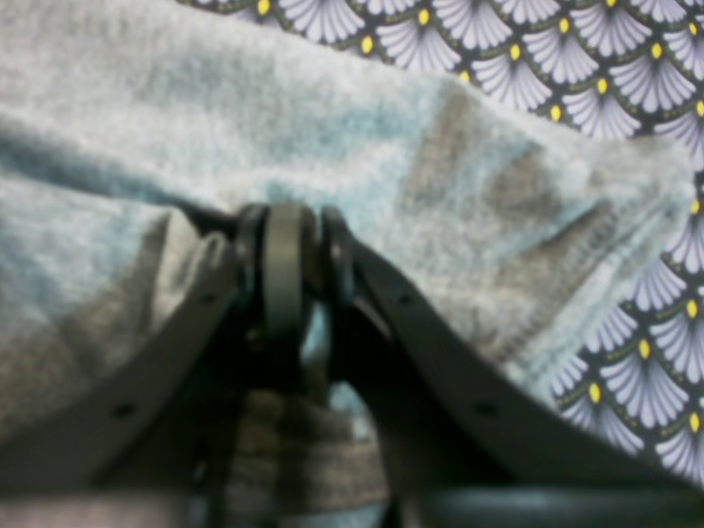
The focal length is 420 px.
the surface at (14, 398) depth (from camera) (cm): 8.8
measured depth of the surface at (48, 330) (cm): 9.2
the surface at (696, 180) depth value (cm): 17.5
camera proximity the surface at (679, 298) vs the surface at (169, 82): surface at (169, 82)
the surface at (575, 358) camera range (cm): 15.1
